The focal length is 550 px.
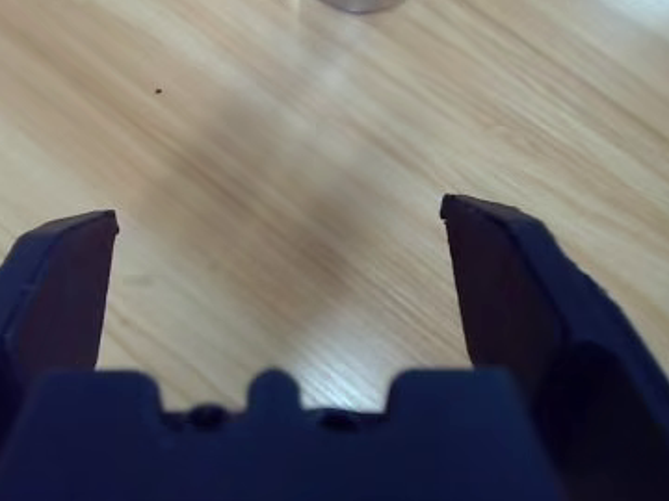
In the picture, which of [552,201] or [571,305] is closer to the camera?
[571,305]

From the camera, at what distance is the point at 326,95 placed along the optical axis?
26.6cm

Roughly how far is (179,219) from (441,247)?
0.123 meters

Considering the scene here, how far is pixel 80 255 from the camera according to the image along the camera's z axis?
9.8cm

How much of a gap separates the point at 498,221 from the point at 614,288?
195mm

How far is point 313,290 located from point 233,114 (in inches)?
3.65

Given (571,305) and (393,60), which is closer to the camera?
(571,305)

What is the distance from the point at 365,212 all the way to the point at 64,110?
153 millimetres

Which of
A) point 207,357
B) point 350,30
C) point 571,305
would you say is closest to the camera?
point 571,305

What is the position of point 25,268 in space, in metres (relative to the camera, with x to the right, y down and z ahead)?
(-0.049, 0.003, 0.083)

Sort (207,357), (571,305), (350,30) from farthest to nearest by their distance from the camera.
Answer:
(350,30) > (207,357) > (571,305)

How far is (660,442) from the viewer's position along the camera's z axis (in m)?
0.067

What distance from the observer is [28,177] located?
247mm

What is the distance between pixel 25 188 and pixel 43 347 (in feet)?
0.651

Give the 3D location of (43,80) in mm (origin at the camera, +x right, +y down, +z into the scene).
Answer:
(-141, -83, 252)

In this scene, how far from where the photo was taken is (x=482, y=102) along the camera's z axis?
27.4 centimetres

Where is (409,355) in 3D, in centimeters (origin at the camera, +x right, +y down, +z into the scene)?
(3.4, 4.8, 25.9)

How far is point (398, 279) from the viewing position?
0.261m

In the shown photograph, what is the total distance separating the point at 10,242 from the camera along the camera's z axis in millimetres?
243

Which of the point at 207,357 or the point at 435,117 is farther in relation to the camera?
the point at 435,117

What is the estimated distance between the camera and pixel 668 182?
0.279 meters

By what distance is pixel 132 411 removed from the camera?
0.178ft

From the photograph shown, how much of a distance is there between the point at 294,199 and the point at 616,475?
20.0 centimetres
